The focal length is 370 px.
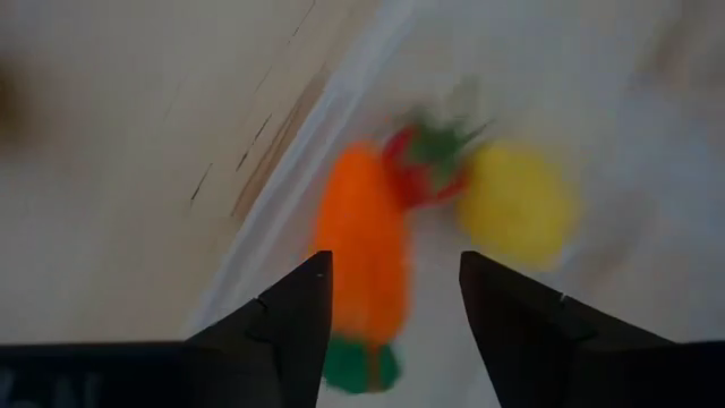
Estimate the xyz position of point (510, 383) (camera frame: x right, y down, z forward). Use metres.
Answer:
(0.031, 0.038, 0.078)

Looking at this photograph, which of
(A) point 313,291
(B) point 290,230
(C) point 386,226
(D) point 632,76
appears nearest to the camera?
(A) point 313,291

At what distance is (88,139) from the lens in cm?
14.0

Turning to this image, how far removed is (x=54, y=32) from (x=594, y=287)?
0.268 metres

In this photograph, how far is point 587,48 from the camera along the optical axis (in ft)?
0.575

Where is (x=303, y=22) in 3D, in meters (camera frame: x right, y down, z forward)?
(-0.025, -0.076, 0.149)

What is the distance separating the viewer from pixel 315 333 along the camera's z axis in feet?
0.272

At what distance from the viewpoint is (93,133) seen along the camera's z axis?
140 mm

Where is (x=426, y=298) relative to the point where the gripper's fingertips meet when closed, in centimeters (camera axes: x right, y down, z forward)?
(2.0, 2.5, 6.8)

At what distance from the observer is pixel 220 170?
15.1cm

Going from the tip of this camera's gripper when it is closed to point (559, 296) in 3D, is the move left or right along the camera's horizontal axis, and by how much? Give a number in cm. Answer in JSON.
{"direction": "right", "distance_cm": 3.0}

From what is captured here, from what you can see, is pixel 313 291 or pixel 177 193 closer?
pixel 313 291

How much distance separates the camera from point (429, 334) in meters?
0.181

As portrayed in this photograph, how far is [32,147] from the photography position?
137 mm

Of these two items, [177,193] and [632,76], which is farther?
[632,76]

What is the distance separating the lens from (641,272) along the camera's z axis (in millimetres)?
202

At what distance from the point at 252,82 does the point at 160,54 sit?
35mm

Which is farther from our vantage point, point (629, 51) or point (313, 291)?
point (629, 51)

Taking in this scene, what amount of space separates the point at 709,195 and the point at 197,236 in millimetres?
269

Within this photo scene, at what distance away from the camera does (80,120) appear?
13.9cm

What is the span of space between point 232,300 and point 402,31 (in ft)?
0.454

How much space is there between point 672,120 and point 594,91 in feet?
0.170

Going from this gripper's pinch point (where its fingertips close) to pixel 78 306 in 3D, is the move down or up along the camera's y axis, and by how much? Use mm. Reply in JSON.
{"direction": "down", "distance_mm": 21}

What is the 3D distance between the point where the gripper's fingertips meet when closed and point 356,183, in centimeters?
4.2

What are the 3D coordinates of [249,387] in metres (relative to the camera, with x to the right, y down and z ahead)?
(-0.015, 0.024, 0.049)

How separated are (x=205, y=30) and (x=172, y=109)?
34 mm

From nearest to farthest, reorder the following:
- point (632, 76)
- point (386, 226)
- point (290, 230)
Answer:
point (386, 226), point (290, 230), point (632, 76)
